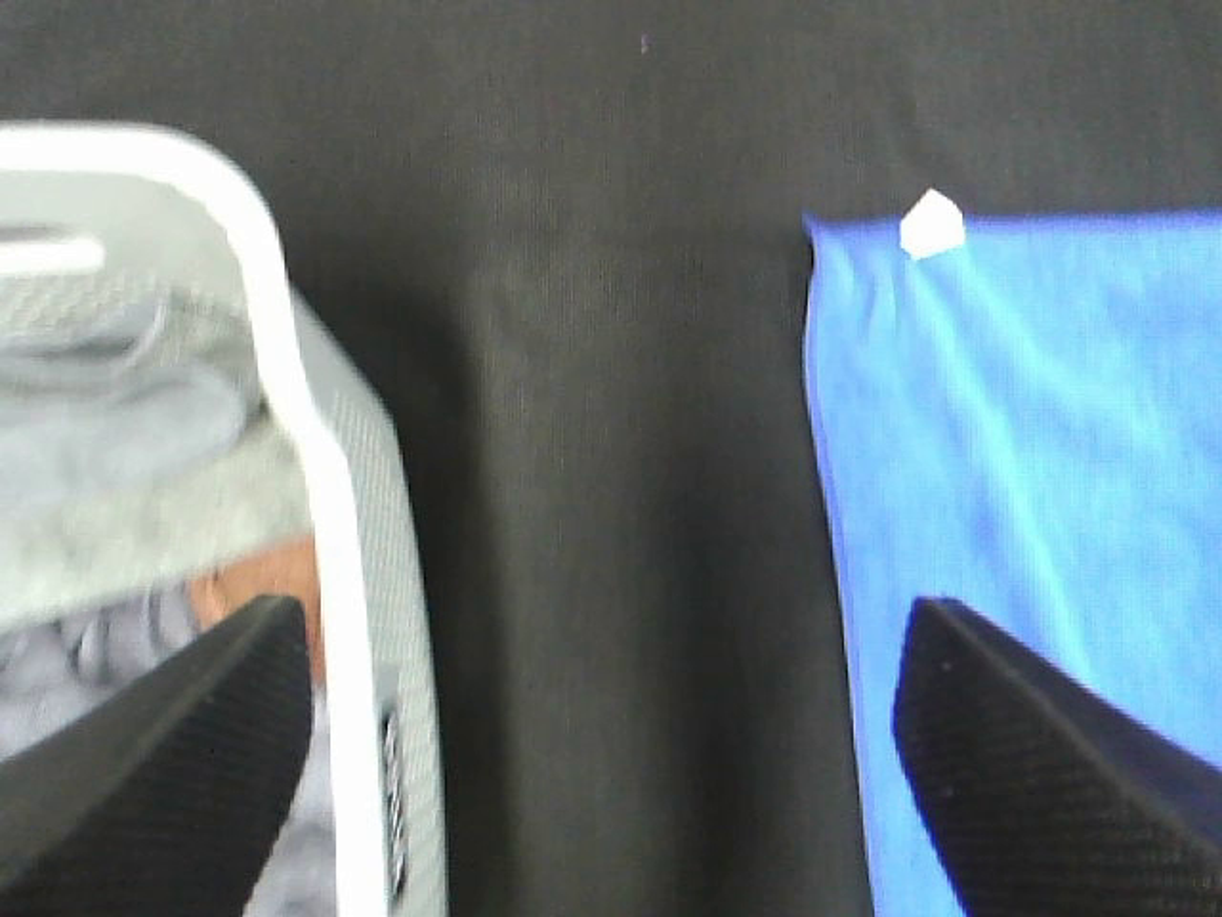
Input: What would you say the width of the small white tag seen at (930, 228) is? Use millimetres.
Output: 33 millimetres
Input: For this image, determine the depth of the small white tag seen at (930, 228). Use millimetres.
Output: 444 millimetres
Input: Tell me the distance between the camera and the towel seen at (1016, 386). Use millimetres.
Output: 426 millimetres
